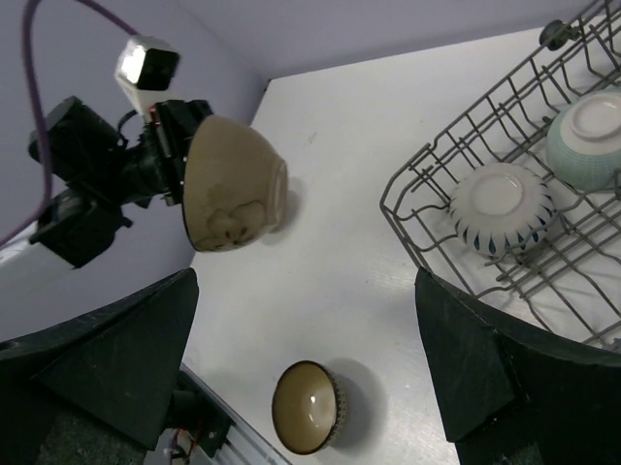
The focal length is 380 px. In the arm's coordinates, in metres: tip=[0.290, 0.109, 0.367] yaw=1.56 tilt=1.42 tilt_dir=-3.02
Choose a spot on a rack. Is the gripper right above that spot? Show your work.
Rack: pixel (561, 286)
Where the gripper would land: (536, 376)
Offset right in the picture: about 0.045 m
Offset up in the picture: about 0.086 m
Picture right, in the arm's axes = (cos(yaw), sin(yaw)) = (cos(1.56), sin(1.56)) = (0.011, 1.000)
Picture up, in the arm's axes = (-sin(yaw), cos(yaw)) = (-1.000, 0.011)
Move = offset right * picture right + offset up * picture up = 0.045 * (0.011, 1.000) + 0.086 * (-1.000, 0.011) = (-0.086, 0.046) m
New position = tip + move = (0.290, 0.109) + (-0.086, 0.046) = (0.204, 0.155) m
Length of the move = sqrt((-0.086)^2 + 0.046^2) = 0.098 m
Lined up (within 0.02 m)? 0.098 >= 0.02, so no
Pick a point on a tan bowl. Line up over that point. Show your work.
Tan bowl: pixel (309, 402)
Where the gripper would land: (536, 376)
Offset right in the picture: about -0.295 m
Offset up in the picture: about -0.014 m
Picture right, in the arm's axes = (cos(yaw), sin(yaw)) = (cos(1.56), sin(1.56)) = (0.011, 1.000)
Picture up, in the arm's axes = (-sin(yaw), cos(yaw)) = (-1.000, 0.011)
Move = offset right * picture right + offset up * picture up = -0.295 * (0.011, 1.000) + (-0.014) * (-1.000, 0.011) = (0.011, -0.295) m
New position = tip + move = (0.290, 0.109) + (0.011, -0.295) = (0.301, -0.186) m
Length of the move = sqrt(0.011^2 + (-0.295)^2) = 0.295 m
Already lined up (within 0.02 m)? 0.295 >= 0.02, so no
